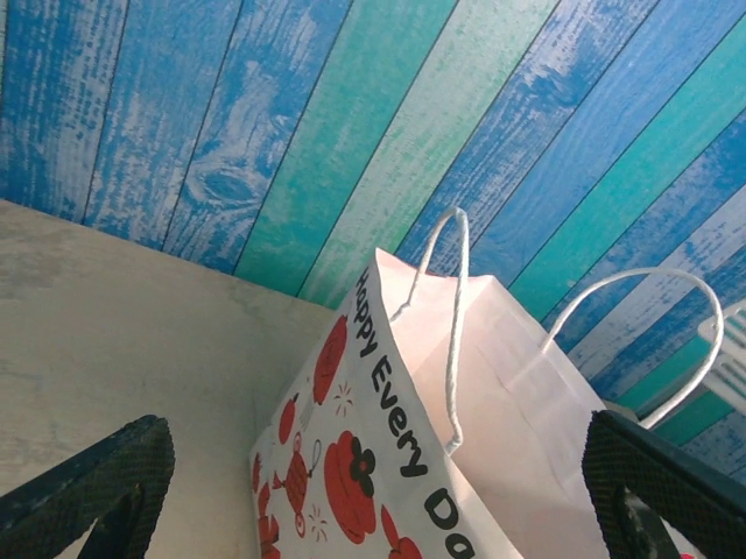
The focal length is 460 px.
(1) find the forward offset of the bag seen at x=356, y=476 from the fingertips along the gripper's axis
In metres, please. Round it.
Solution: 0.10
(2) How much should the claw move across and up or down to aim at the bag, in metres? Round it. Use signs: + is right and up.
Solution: [-0.01, -0.13]
